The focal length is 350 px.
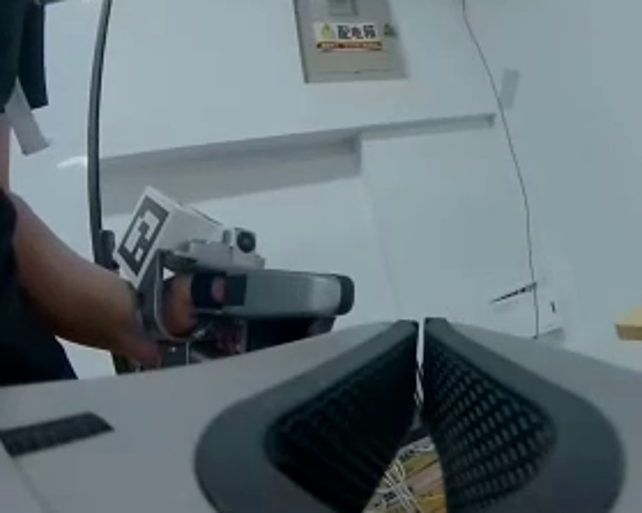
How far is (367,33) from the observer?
1.301 meters

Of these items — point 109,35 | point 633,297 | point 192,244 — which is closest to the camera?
point 192,244

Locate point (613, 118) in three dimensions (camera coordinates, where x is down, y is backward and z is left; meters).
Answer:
(-0.437, -0.866, -1.010)

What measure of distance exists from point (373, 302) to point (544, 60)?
1.232 metres

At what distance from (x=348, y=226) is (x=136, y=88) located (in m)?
0.933

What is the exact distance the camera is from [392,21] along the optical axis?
1317 millimetres

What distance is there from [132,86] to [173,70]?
16.0cm

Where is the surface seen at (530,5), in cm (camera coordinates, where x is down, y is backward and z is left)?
(-104.2, -102.6, -85.0)

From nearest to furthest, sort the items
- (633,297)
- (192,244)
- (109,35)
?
1. (192,244)
2. (633,297)
3. (109,35)

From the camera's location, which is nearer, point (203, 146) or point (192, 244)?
point (192, 244)

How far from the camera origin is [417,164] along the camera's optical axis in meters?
1.325

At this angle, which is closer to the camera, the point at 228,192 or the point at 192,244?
the point at 192,244

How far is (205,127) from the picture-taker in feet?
3.875

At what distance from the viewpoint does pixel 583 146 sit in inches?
40.84

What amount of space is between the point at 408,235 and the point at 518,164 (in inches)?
26.45

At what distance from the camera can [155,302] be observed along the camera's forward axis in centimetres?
26.0

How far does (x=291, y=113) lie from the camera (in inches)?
48.00

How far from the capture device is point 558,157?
1180 millimetres

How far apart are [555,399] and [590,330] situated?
165.6 centimetres

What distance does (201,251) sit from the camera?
28.6 centimetres

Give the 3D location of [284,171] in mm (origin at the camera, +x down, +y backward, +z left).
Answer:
(-319, -1345, 149)

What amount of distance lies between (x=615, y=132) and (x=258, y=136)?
129.4 centimetres

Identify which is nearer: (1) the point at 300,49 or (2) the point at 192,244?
(2) the point at 192,244
